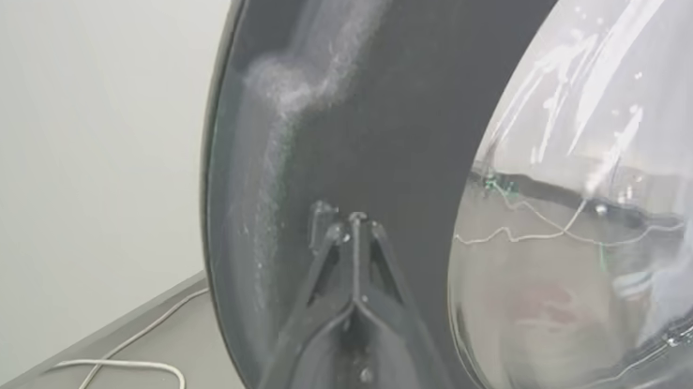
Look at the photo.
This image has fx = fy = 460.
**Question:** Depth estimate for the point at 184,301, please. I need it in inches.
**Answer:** 40.1 inches

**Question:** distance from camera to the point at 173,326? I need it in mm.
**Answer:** 964 millimeters

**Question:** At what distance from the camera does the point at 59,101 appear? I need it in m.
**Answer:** 0.688 meters

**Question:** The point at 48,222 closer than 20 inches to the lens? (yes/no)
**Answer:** No

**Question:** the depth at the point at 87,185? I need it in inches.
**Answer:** 29.5 inches

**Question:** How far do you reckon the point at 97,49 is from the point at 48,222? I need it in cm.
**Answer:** 28.0 centimeters

